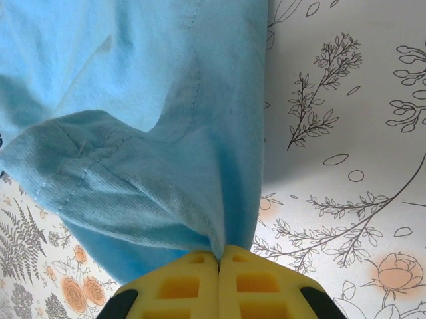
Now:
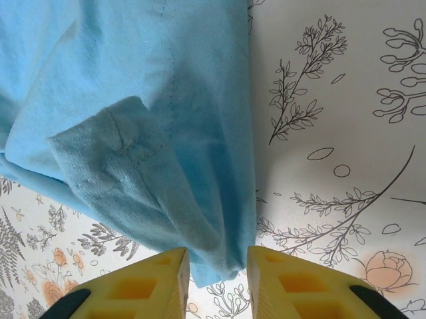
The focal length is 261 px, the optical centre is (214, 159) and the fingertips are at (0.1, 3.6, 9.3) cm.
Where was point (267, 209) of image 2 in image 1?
[284, 211]
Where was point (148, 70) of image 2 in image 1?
[175, 80]
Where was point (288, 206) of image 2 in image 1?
[304, 208]
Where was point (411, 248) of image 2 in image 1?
[422, 251]
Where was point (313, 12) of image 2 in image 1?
[331, 30]
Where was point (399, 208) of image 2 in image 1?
[410, 212]
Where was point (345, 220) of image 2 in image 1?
[359, 222]
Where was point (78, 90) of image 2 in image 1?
[107, 97]
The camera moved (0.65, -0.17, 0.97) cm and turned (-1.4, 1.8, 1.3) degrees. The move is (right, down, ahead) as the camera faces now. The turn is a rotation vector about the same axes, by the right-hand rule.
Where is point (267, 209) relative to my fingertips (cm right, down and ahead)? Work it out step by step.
In image 1: (284, 211)
Lens distortion: small
With the camera's turn undone = (284, 211) rotated by (1.4, -1.8, -1.3) degrees = (276, 203)
Disparity in x = 276 - 267 = 9 px, too small to triangulate
Depth by eye ~ 12.9 cm
Right of the camera = (x - centre x) * depth / focal length = (267 - 214) * 12.9 / 261 = 2.6 cm
Down from the camera = (y - centre y) * depth / focal length = (209 - 159) * 12.9 / 261 = 2.5 cm
From the fingertips = (right, down, depth) - fingertips = (2.6, 2.5, 12.9) - (0.1, 3.6, 9.3) = (2.5, -1.1, 3.6) cm
Between the fingers? no
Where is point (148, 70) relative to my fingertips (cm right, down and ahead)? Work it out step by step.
In image 1: (175, 80)
Lens distortion: small, but there's too little parallax to triangulate reliably
Depth by eye ~ 13.5 cm
Right of the camera = (x - centre x) * depth / focal length = (148 - 214) * 13.5 / 261 = -3.4 cm
Down from the camera = (y - centre y) * depth / focal length = (70 - 159) * 13.5 / 261 = -4.6 cm
From the fingertips = (right, down, depth) - fingertips = (-3.4, -4.6, 13.5) - (0.1, 3.6, 9.3) = (-3.5, -8.2, 4.2) cm
Between the fingers? no
